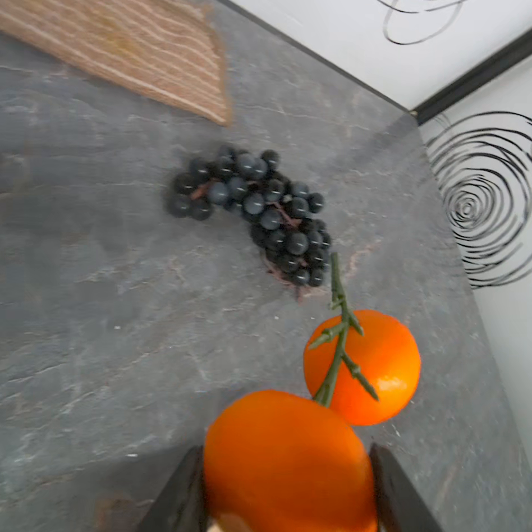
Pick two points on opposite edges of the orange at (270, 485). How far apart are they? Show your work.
Actual size ~ 3.6 cm
Edges: (205, 485), (374, 485)
Size in pixels = 374 - 205 = 169 px
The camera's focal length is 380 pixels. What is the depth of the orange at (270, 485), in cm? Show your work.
Depth = focal length * actual size / size in pixels = 380 * 3.6 / 169 = 8.1 cm
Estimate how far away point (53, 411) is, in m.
0.205
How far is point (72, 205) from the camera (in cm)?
24.7
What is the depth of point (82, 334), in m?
0.227
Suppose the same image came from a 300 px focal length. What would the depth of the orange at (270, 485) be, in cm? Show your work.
Depth = focal length * actual size / size in pixels = 300 * 3.6 / 169 = 6.4 cm
